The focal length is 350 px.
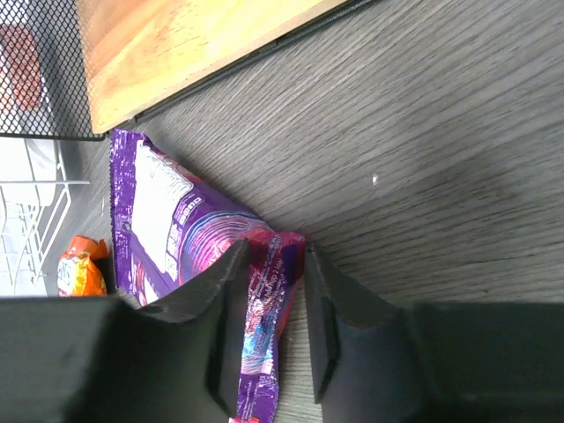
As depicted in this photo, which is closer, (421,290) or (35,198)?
(421,290)

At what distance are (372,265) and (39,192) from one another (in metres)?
0.377

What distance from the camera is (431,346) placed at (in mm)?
32

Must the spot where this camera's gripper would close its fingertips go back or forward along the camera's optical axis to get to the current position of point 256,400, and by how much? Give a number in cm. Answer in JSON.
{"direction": "forward", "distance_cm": 2.3}

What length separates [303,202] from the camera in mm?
152

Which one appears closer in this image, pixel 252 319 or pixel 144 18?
pixel 252 319

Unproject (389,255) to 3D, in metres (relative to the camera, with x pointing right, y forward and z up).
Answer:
(0.038, 0.125, -0.016)

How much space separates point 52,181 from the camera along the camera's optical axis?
1.117ft

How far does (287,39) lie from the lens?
0.143 m

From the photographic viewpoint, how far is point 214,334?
2.72 inches

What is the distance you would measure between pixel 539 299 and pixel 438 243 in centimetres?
3.0

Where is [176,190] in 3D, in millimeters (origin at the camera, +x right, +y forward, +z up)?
(-57, 184, 11)

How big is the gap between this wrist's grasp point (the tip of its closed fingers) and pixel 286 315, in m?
0.032

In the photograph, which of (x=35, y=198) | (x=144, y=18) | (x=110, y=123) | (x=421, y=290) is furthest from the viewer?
(x=35, y=198)

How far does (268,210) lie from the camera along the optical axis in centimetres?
16.9

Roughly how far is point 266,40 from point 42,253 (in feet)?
2.058

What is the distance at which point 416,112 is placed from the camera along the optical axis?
0.368ft

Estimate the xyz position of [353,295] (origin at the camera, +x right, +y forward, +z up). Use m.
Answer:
(0.018, 0.088, -0.022)

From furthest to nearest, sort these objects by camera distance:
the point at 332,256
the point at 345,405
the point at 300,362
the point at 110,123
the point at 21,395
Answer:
1. the point at 110,123
2. the point at 300,362
3. the point at 332,256
4. the point at 345,405
5. the point at 21,395

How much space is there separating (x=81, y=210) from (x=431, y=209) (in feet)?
1.332

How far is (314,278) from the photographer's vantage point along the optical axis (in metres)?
0.107

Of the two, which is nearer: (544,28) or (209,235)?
(544,28)

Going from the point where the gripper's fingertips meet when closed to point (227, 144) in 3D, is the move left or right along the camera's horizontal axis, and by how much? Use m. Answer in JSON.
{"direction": "left", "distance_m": 0.027}

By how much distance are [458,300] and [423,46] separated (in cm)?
8.1

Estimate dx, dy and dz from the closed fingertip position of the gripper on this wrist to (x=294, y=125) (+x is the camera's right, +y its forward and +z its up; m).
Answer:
(0.008, 0.001, 0.055)

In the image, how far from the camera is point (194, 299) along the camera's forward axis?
3.30 inches

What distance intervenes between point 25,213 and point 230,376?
71.2cm
